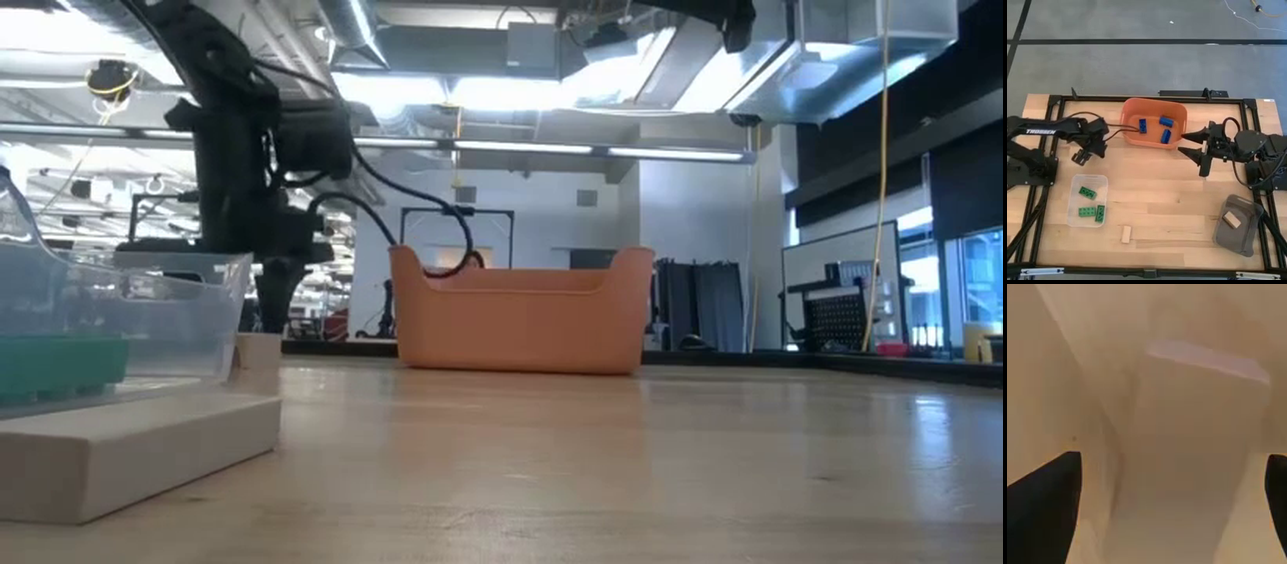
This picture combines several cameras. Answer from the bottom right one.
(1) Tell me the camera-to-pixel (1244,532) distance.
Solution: ~0.138 m
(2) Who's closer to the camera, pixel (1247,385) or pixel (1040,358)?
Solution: pixel (1247,385)
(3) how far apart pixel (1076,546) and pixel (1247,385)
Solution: ~0.096 m
